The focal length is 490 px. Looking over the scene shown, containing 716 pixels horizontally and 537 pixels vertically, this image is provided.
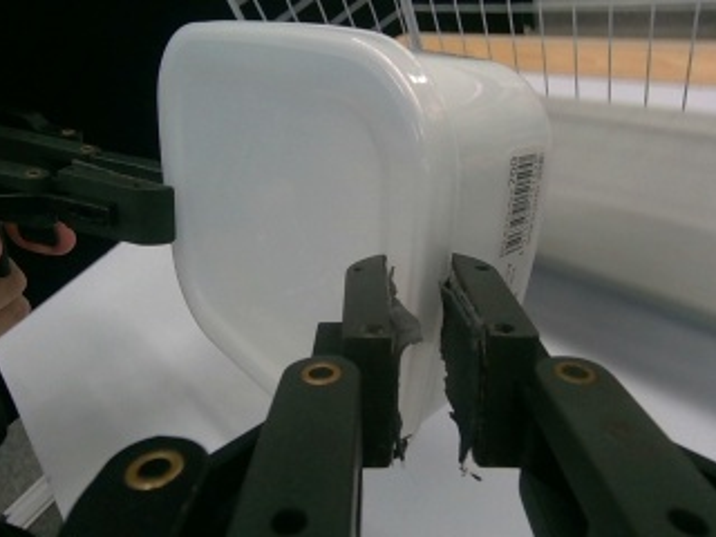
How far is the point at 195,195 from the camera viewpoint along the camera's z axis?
188 millimetres

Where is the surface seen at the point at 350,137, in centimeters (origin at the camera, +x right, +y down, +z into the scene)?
(-0.2, -3.2, 11.9)

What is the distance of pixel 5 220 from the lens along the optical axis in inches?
6.93

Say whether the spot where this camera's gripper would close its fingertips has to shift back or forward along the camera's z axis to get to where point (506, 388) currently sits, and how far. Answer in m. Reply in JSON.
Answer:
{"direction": "back", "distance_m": 0.036}

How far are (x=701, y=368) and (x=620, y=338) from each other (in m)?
0.04

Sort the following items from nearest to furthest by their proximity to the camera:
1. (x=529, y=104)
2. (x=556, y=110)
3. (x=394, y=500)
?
(x=529, y=104) → (x=394, y=500) → (x=556, y=110)

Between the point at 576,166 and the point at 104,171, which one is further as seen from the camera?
the point at 576,166

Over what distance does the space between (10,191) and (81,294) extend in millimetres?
320

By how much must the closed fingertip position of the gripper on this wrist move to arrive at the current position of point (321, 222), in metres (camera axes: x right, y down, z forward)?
(-0.024, -0.020, 0.035)

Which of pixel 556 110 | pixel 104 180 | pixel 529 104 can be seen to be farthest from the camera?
pixel 556 110

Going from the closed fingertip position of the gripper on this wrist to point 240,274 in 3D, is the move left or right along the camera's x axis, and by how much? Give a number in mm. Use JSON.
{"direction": "left", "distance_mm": 57}

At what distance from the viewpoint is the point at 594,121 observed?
13.60 inches

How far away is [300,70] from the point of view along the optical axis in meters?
0.13

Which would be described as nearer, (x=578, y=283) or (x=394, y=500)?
(x=394, y=500)

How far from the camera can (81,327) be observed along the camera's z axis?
42.8 centimetres

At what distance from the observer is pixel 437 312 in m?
0.12

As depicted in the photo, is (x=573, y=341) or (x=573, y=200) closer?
(x=573, y=341)

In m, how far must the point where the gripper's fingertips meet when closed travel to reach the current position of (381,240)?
0.02

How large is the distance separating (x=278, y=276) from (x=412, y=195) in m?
0.08

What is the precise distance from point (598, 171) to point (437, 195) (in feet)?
0.85

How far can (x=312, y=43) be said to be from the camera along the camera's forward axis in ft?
0.39

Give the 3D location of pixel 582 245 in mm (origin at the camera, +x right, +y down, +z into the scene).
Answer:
(132, -14, 280)

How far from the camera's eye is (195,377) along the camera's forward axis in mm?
345

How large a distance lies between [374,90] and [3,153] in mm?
177

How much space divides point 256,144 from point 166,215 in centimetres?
5.1

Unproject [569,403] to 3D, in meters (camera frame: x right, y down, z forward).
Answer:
(0.027, 0.017, 0.062)

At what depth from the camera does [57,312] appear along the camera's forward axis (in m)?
0.46
